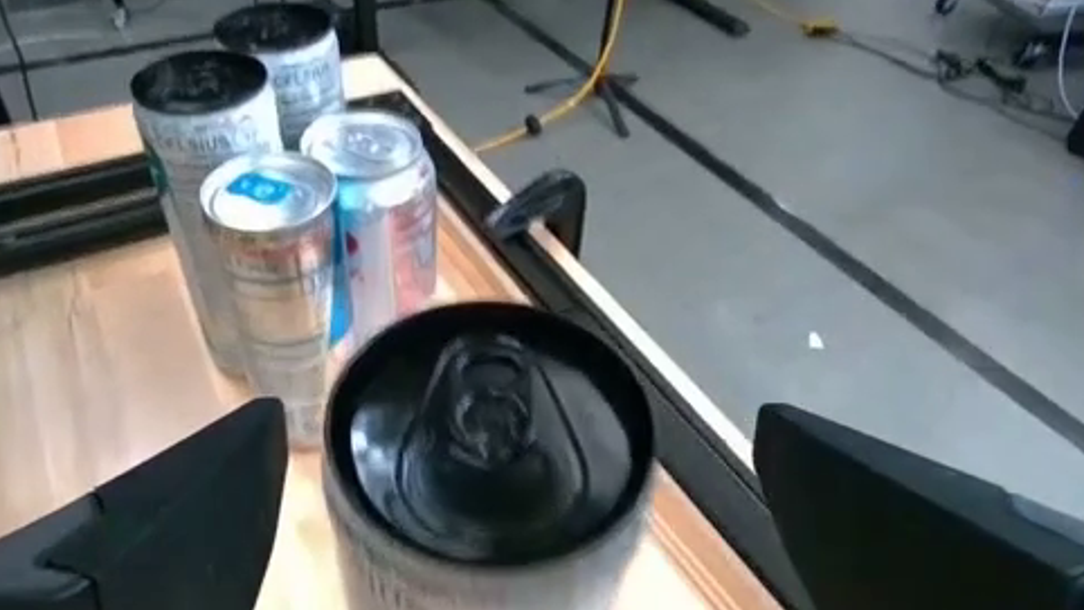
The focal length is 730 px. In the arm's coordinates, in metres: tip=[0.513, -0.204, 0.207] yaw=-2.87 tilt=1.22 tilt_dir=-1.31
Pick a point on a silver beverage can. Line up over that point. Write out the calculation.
Silver beverage can: pixel (491, 460)
Where the gripper would land: (535, 464)
Offset right in the image ≈ -0.007 m
Offset up in the image ≈ 0.001 m
Image right, in the arm's axes = (cos(yaw), sin(yaw)) = (cos(-2.87), sin(-2.87)) = (-0.963, -0.268)
Image up, in the arm's axes = (-sin(yaw), cos(yaw)) = (0.268, -0.963)
Move = offset right × image right + offset up × image up = -0.007 × (-0.963, -0.268) + 0.001 × (0.268, -0.963) = (0.007, 0.001) m
Target = tip + move = (0.513, -0.204) + (0.007, 0.001) = (0.520, -0.203) m
Distance to move = √(0.007² + 0.001²) = 0.007 m
Lined up before moving (within 0.02 m)? 0.007 < 0.02, so yes
